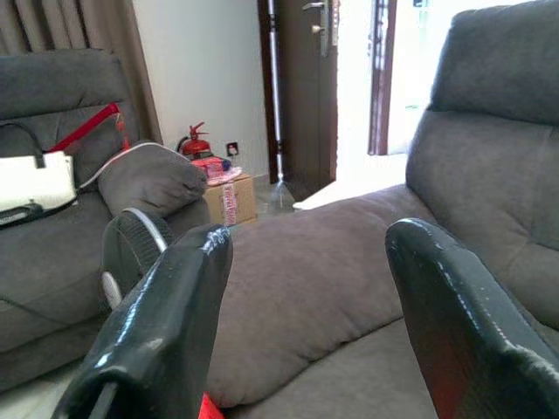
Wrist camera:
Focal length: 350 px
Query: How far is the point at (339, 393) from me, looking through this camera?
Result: 482 millimetres
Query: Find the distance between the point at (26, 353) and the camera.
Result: 922 millimetres
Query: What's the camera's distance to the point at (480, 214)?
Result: 666 millimetres
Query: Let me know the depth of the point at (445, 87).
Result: 775 millimetres
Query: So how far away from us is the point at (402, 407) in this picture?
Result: 452 millimetres
